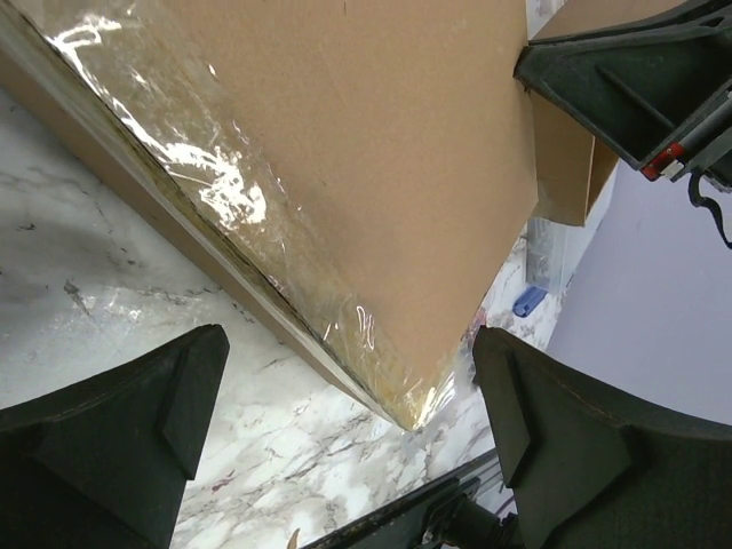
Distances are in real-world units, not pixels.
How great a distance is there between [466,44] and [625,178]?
2.702ft

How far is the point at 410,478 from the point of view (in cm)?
46.7

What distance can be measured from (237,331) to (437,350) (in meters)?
0.104

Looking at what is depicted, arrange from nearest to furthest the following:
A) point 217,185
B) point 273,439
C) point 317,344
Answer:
point 217,185 < point 317,344 < point 273,439

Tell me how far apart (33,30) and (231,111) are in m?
0.042

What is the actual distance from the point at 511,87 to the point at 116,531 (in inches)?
9.37

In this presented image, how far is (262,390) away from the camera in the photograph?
0.238 meters

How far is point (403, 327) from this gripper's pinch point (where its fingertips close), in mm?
60

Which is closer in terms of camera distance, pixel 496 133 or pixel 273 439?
pixel 496 133

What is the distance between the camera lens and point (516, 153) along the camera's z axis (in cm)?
25.9

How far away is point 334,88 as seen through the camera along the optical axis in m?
0.134

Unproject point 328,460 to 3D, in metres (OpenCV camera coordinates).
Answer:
(-0.029, 0.129, 0.318)

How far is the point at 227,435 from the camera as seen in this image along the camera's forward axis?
22.7 centimetres

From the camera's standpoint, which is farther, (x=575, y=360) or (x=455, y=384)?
(x=575, y=360)

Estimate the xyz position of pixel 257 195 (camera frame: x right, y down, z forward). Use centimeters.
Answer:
(-3.1, -2.3, 12.2)

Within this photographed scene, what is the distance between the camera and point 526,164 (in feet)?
0.906

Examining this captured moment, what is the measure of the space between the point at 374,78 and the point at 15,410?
5.08 inches

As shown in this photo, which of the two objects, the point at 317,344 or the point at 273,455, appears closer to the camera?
the point at 317,344

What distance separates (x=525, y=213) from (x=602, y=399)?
23.3 centimetres

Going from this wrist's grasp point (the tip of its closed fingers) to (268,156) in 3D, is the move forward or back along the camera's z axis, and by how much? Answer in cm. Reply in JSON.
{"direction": "back", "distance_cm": 2.7}

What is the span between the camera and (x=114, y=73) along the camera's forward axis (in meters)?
0.083

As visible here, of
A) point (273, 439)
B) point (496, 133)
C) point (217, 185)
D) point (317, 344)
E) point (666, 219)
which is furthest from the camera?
point (666, 219)

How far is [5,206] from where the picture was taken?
126mm

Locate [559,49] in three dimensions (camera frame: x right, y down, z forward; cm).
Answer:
(9.2, -11.2, 21.6)

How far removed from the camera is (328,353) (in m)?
0.169

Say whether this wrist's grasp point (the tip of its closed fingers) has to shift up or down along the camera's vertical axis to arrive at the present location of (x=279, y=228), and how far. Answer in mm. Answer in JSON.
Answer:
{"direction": "up", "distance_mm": 34}

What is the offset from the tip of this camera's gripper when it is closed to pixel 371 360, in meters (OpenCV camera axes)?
(0.007, 0.015, 0.038)
